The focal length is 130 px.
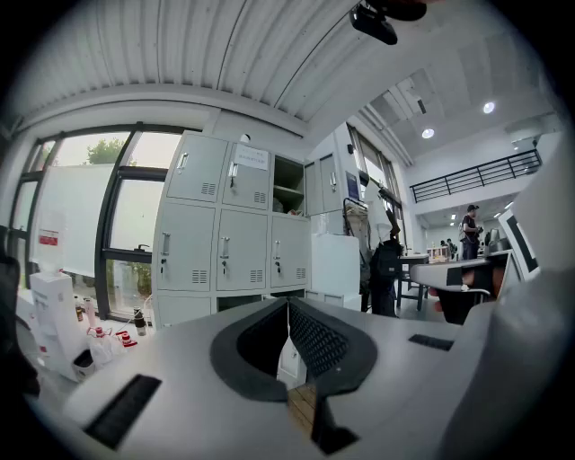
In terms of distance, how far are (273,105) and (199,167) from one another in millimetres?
1499

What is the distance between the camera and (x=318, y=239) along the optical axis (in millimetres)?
885

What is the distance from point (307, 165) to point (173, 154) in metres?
0.903

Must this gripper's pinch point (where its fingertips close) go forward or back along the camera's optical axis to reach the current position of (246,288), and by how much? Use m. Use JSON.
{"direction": "forward", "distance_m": 0.567}

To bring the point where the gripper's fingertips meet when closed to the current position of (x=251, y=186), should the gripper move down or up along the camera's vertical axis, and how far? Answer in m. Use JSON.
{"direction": "up", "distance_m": 0.322}

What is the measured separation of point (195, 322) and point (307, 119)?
2262 millimetres

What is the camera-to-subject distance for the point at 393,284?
1229 millimetres

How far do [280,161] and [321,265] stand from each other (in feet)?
2.617

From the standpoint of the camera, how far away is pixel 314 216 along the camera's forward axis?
96.6 centimetres

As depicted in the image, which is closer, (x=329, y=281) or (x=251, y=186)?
(x=251, y=186)

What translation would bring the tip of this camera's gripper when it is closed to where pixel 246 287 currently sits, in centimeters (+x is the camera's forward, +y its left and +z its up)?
(56.8, 22.0, -24.9)

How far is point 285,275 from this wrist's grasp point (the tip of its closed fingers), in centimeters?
71.8

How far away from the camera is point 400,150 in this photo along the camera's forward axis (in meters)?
4.155

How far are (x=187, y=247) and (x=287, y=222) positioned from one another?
58.1 centimetres

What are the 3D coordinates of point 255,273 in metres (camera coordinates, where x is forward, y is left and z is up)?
(0.713, 0.168, -0.231)

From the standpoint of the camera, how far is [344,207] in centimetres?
157.0

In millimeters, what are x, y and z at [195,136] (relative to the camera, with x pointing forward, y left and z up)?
(632, 552, 581)

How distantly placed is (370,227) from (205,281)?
1.523 metres

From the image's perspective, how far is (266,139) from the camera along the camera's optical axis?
1.441m

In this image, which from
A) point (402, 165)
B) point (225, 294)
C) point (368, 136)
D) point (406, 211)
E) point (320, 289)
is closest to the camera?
point (225, 294)

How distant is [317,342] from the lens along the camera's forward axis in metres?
0.069

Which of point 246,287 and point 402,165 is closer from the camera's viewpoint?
point 246,287

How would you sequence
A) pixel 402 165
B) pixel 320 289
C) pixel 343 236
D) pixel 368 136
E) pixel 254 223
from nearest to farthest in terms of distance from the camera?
pixel 254 223, pixel 320 289, pixel 343 236, pixel 368 136, pixel 402 165

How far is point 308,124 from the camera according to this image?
160.8cm

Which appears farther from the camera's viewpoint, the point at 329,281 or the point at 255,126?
the point at 255,126

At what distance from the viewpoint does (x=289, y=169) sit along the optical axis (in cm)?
103.2

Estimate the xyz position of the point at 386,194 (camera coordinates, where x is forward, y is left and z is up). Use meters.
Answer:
(3.527, -3.073, 1.134)
